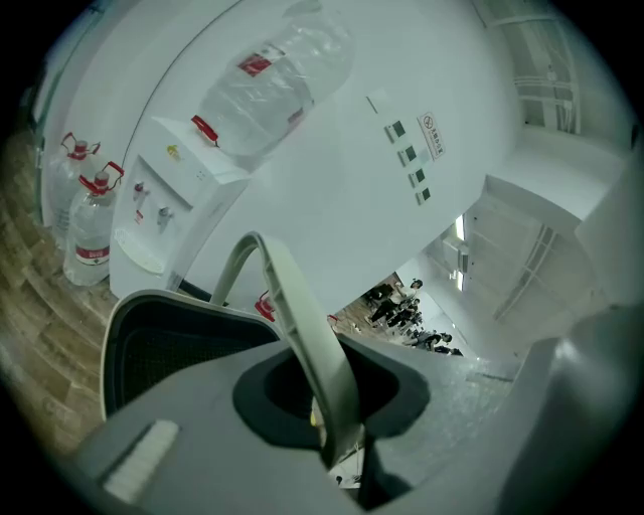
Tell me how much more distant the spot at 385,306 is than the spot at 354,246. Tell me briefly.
That's about 277.6 cm.
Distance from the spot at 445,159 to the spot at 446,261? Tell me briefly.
It's about 407.8 cm.
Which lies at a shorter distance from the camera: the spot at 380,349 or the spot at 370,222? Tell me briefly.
Should be the spot at 380,349.
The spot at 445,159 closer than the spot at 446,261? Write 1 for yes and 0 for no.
1
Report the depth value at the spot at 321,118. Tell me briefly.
45.0 cm.
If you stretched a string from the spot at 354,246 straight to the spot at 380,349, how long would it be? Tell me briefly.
The distance is about 77.0 cm.
